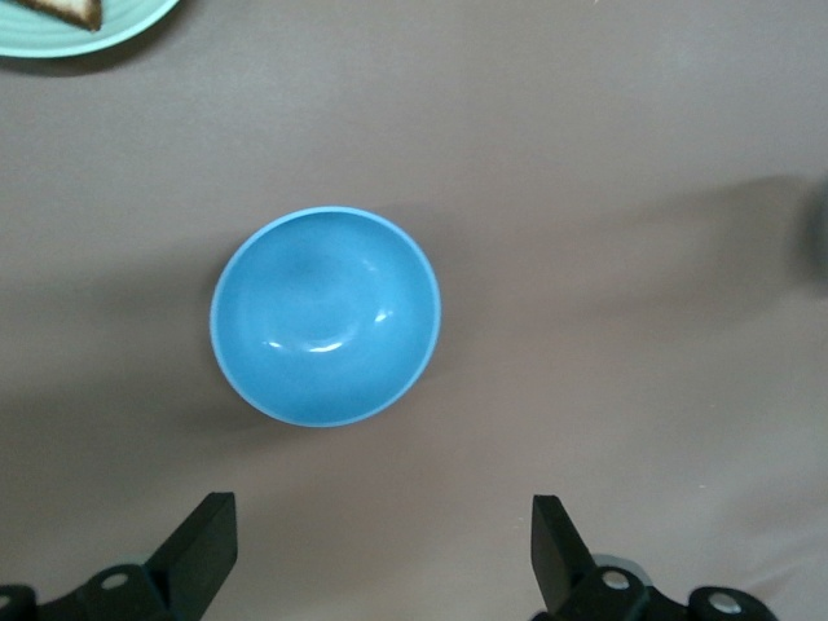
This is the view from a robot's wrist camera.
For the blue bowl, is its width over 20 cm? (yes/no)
No
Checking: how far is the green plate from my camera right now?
Approx. 24.4 cm
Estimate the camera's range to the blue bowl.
Approx. 34.0 cm
